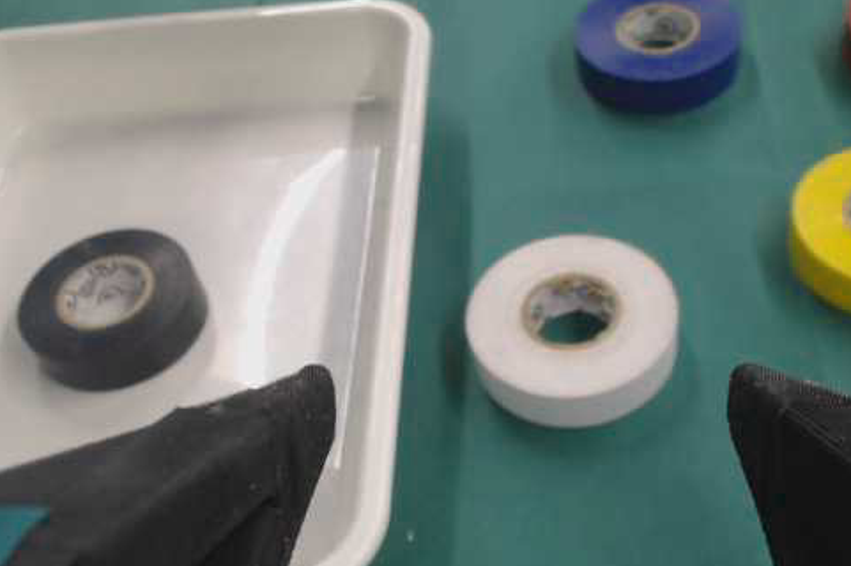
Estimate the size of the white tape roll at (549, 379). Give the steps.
Physical span: about 7.4 cm
Edges: (467, 331), (676, 331)
Span in the image = 676 - 467 = 209 px
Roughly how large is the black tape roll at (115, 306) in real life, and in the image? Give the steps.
Physical span: about 6.4 cm
Edges: (33, 349), (193, 269)
Span in the image = sqrt((193 - 33)^2 + (349 - 269)^2) = 179 px
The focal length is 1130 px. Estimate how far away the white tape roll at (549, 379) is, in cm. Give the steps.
Distance from the camera = focal length * physical span / span in the image = 1130 * 7.4 / 209 = 40.0 cm
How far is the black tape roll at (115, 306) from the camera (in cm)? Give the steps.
Distance from the camera = focal length * physical span / span in the image = 1130 * 6.4 / 179 = 40.4 cm
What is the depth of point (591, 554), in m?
0.363
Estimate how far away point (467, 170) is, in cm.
48.3
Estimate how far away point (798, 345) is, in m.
0.407
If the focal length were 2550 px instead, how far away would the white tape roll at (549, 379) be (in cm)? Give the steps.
Distance from the camera = focal length * physical span / span in the image = 2550 * 7.4 / 209 = 90.3 cm
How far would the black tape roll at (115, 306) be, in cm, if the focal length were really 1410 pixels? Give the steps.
Distance from the camera = focal length * physical span / span in the image = 1410 * 6.4 / 179 = 50.4 cm
